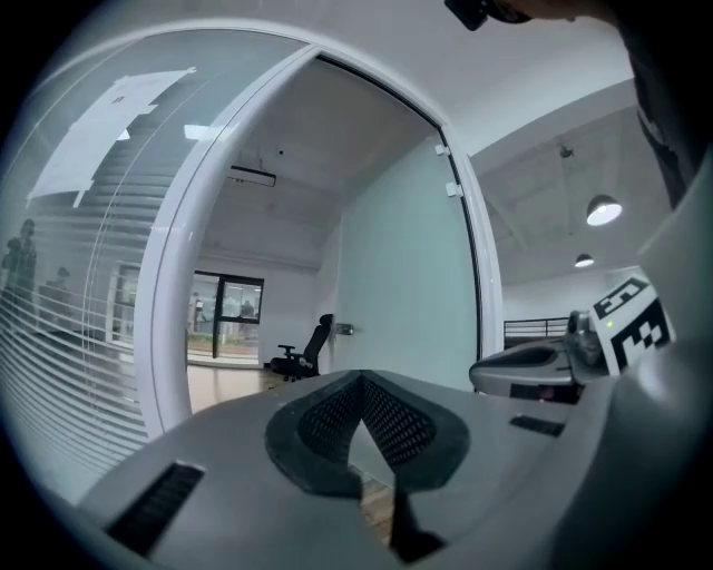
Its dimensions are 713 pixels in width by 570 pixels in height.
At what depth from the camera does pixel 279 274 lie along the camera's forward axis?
10.332 feet

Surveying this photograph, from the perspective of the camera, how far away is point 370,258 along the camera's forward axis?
1057mm

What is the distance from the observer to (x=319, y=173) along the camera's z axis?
7.623ft

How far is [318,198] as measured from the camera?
288.4cm

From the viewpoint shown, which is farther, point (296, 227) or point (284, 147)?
point (296, 227)

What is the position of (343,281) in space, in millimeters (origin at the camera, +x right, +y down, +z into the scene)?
(-106, -36, 1223)

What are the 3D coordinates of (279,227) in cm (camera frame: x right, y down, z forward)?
(-161.2, -119.4, 313.8)

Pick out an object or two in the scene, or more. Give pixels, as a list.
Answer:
- door (402, 288)

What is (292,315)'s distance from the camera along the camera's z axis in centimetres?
316.8

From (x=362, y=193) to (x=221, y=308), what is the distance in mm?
3342

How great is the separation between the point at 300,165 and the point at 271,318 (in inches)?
107.27

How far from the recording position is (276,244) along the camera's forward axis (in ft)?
10.135

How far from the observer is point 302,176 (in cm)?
237.0

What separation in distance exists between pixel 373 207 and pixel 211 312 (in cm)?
354.3

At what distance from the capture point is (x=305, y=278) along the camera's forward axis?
3.373 m

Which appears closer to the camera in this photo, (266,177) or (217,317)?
(266,177)

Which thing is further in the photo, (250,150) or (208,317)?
(208,317)

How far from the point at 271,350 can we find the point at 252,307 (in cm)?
92.3
